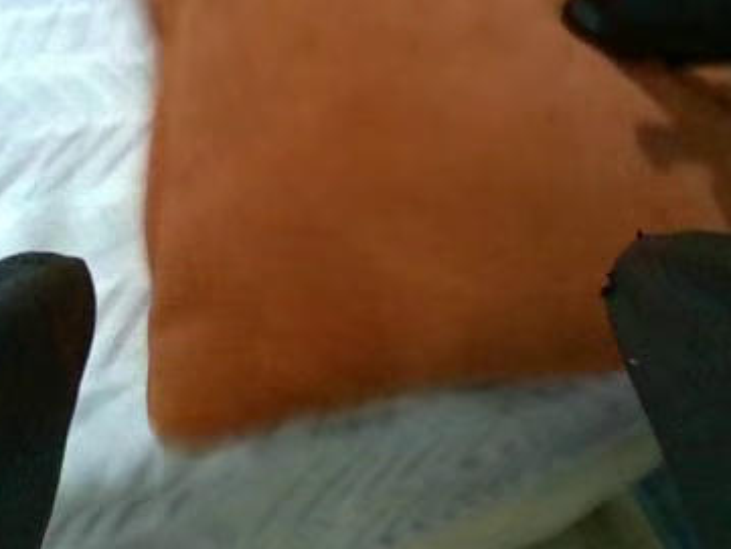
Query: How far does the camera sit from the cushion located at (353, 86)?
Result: It's 25.9 centimeters away.
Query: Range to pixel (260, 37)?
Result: I'd say 26.0 centimeters.
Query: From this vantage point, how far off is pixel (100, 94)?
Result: I'd estimate 30.4 centimeters.
